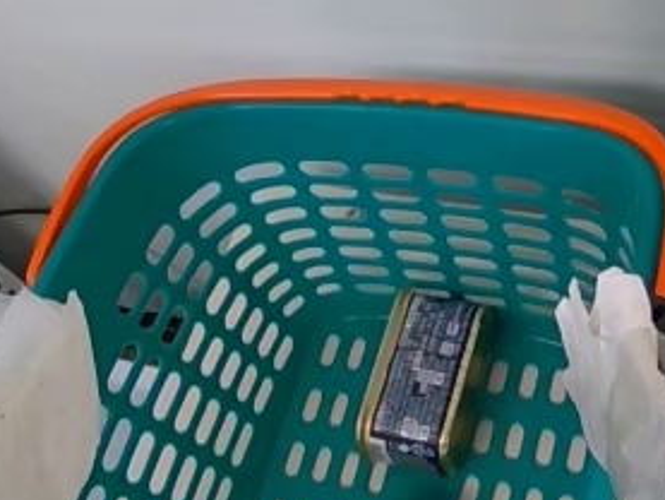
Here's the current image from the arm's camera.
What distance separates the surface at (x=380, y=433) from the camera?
499 mm
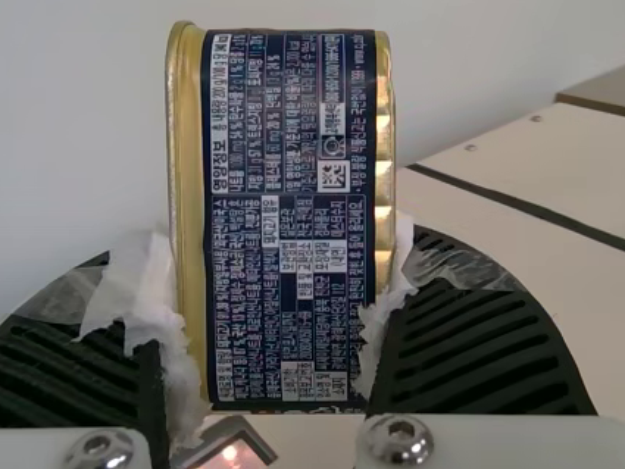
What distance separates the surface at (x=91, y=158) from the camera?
527 mm
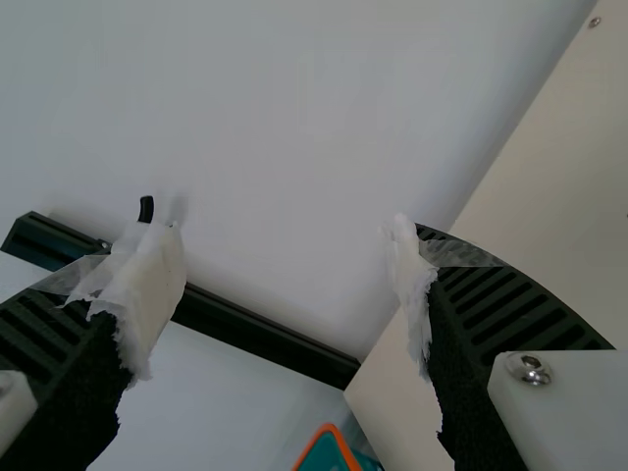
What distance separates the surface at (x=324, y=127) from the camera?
510 mm
